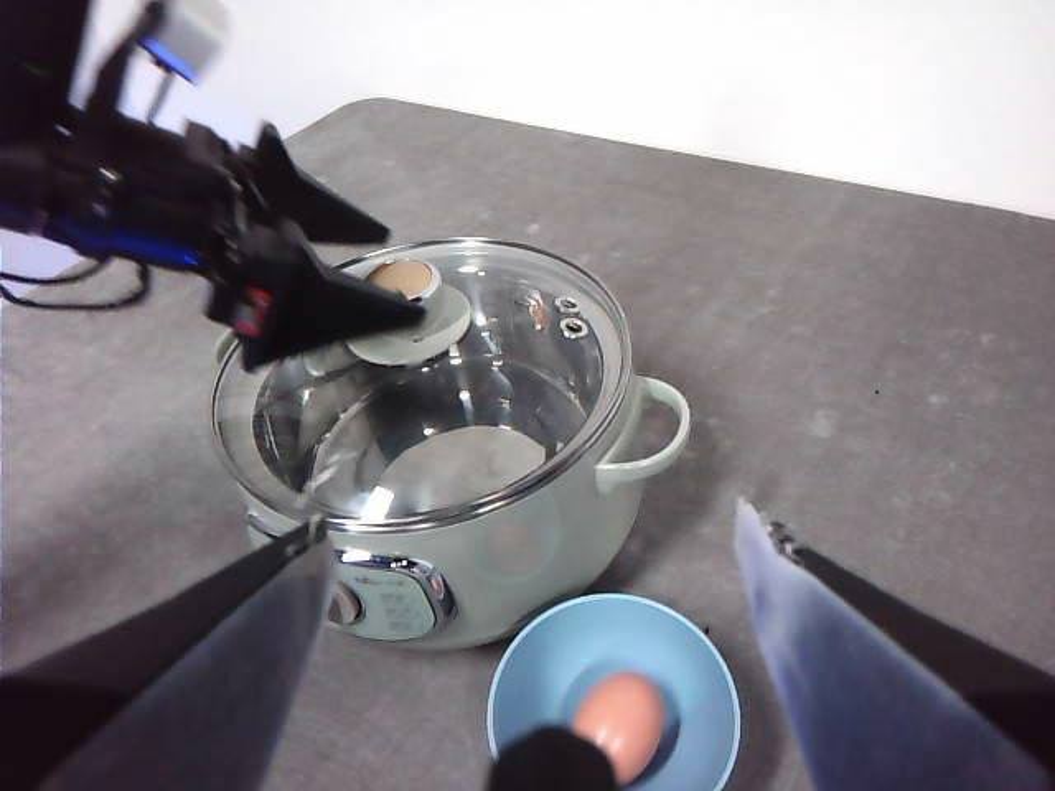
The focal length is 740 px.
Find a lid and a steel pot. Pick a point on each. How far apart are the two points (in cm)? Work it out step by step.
Lid: pixel (375, 432), depth ≈ 52.7 cm
Steel pot: pixel (459, 449), depth ≈ 54.3 cm
Difference in the image plane ≈ 5.9 cm
Depth difference = 54.3 - 52.7 = 1.6 cm
Distance = √(difference in the image plane² + depth difference²) = √(5.9² + 1.6²) = 6.1 cm
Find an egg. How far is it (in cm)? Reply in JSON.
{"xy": [620, 716], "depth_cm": 36.9}
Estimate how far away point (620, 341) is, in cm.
42.4
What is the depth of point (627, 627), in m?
0.407
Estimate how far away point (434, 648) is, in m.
0.419
